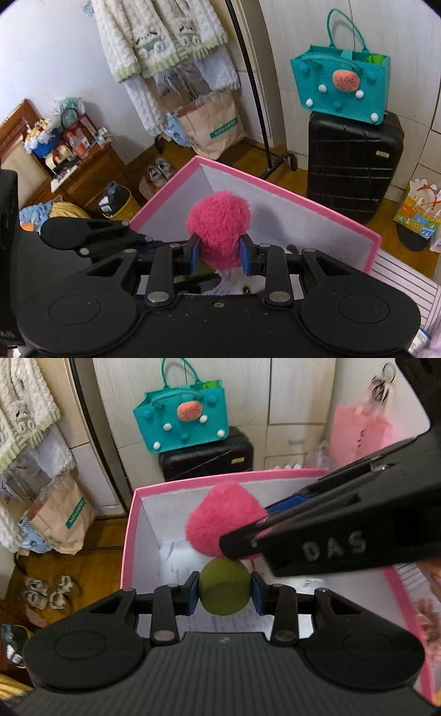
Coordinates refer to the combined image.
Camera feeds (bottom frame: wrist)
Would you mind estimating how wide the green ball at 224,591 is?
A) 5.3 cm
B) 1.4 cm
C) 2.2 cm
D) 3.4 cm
D) 3.4 cm
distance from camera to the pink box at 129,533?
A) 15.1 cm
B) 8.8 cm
A) 15.1 cm
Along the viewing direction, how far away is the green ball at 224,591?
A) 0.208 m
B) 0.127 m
B) 0.127 m
